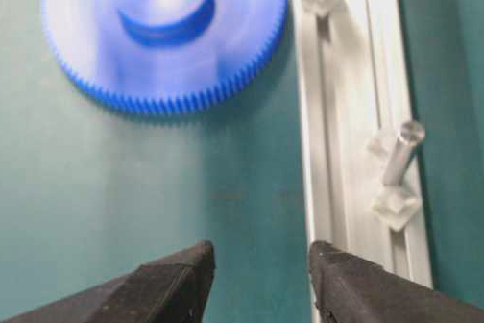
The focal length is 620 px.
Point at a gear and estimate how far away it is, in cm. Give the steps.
Pixel: (161, 52)
Opposite edges: (56, 57), (270, 57)
Span in the image = 270 − 56 = 214 px
Physical span ≈ 13.1 cm
Distance = focal length × physical span / span in the image = 620 × 13.1 / 214 = 38.0 cm
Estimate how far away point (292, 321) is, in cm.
32.9
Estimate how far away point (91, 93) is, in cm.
37.1
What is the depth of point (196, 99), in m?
0.367
